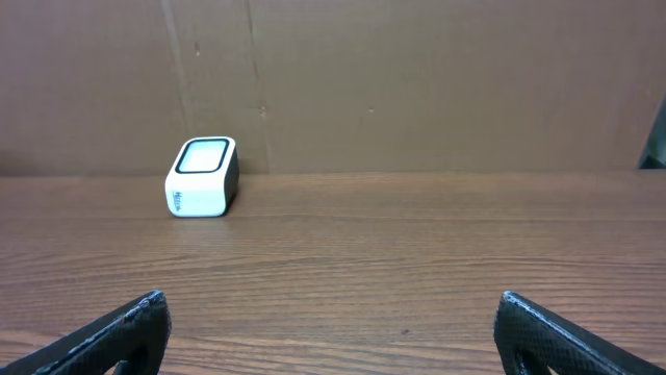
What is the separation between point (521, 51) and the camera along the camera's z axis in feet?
1.781

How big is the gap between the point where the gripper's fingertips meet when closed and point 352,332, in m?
0.239

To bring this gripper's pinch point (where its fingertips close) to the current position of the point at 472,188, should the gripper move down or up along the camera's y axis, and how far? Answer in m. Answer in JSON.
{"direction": "up", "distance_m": 0.031}

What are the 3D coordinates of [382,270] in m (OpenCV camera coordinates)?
(0.060, 0.097, 0.389)

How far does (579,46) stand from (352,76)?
14.37 inches

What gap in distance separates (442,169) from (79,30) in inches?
27.21

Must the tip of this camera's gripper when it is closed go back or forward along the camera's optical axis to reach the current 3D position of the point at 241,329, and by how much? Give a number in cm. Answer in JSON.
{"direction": "forward", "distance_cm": 22.4}

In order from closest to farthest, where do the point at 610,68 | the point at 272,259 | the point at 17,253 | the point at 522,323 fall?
the point at 522,323
the point at 272,259
the point at 17,253
the point at 610,68

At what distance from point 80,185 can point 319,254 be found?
53.2 centimetres

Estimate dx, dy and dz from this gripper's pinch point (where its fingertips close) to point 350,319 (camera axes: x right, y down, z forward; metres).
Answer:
(0.020, 0.094, 0.230)

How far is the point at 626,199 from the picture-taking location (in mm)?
514

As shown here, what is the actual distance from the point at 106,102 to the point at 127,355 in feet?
2.282

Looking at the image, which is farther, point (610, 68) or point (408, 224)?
point (610, 68)

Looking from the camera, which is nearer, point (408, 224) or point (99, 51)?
point (408, 224)

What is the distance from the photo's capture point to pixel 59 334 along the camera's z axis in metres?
0.322

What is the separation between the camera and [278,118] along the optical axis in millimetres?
619

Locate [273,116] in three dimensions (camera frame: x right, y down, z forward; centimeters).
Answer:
(-10.4, -12.8, 61.8)

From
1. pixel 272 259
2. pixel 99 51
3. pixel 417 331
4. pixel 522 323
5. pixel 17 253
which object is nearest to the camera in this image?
pixel 522 323

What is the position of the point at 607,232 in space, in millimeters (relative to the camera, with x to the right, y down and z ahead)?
(362, 61, 437)

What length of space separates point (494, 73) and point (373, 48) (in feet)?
0.681

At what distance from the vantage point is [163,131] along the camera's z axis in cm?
64.5

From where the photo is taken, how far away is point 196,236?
1.531 ft

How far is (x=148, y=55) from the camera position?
1.928 feet

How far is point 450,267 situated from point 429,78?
331 mm

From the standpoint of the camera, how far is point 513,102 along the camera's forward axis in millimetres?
577

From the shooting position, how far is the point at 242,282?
37.8cm
